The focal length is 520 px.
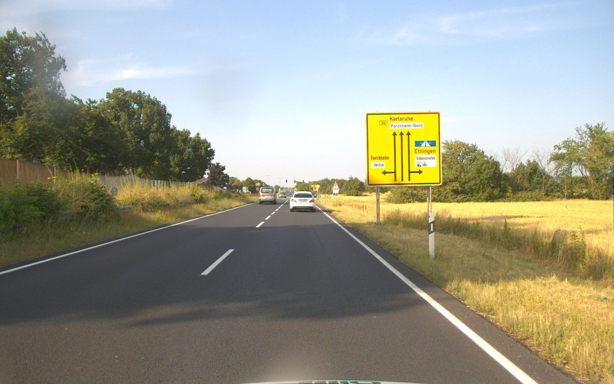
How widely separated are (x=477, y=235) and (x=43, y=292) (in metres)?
16.4

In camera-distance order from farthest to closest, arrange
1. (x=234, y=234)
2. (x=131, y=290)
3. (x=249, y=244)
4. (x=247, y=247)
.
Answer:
(x=234, y=234) > (x=249, y=244) > (x=247, y=247) > (x=131, y=290)

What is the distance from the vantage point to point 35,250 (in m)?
12.4

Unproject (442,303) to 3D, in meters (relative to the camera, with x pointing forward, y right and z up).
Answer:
(7.01, 1.77, -1.48)

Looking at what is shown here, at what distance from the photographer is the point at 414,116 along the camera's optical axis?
23908mm

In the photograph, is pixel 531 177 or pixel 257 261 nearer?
pixel 257 261

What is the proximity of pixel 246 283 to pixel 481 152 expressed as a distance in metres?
61.0

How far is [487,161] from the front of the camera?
64230mm

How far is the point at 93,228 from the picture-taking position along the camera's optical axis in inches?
667

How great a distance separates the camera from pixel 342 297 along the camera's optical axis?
7462 millimetres

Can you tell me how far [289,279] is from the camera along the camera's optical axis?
29.1ft

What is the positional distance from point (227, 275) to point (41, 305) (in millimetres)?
3192

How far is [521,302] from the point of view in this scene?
7122 mm

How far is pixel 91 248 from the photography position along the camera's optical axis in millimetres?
13144

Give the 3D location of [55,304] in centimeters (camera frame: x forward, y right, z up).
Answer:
(684, -340, -146)

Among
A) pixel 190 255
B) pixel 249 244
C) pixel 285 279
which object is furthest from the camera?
pixel 249 244

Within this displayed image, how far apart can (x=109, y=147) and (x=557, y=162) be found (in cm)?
5839

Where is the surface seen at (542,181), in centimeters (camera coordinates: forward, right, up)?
(6830, 3052, 95)

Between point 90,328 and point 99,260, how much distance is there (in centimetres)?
570

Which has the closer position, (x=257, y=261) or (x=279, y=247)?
(x=257, y=261)

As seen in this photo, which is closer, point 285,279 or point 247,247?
point 285,279

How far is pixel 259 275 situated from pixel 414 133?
1624cm

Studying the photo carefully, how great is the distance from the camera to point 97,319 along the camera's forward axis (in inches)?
234
